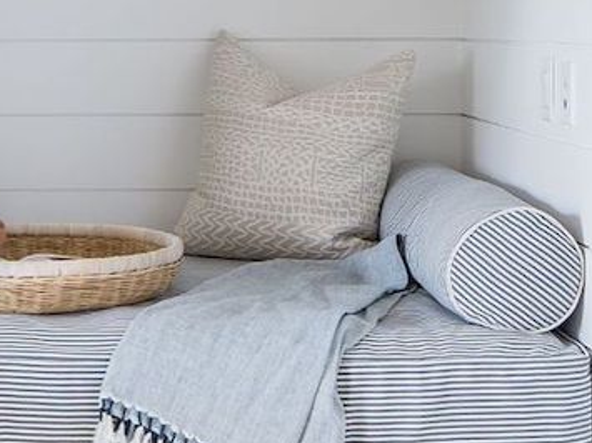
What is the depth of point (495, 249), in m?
2.299
